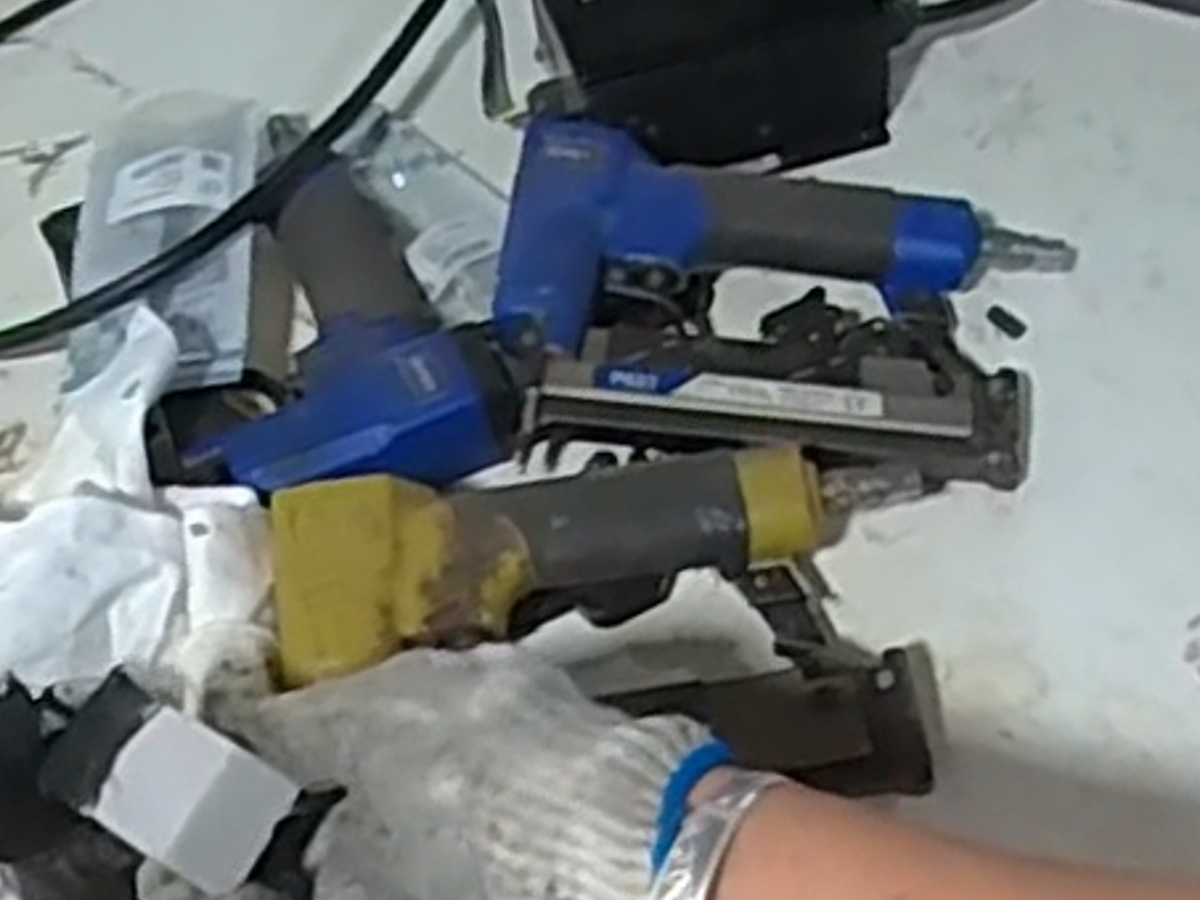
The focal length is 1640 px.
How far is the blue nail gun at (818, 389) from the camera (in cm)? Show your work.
Edge pixels: (499, 271), (1026, 383)
Real size ~ 19.5 cm
Apparent size = sqrt((1026 - 499)**2 + (383 - 271)**2) = 539 px
Distance = focal length * real size / apparent size = 1640 * 19.5 / 539 = 59.3 cm
